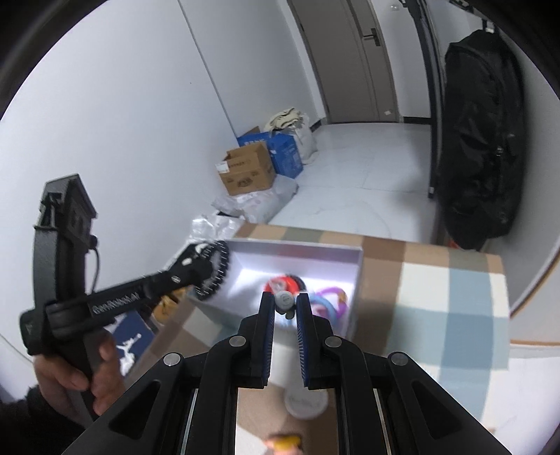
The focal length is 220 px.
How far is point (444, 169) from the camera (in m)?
0.371
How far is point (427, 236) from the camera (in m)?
0.749
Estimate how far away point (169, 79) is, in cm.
74.3
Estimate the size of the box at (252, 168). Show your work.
Physical size ≈ 28.8 cm
Edges: (221, 179), (271, 162)
Size in the image = √((271 − 221)² + (179 − 162)²) = 53 px
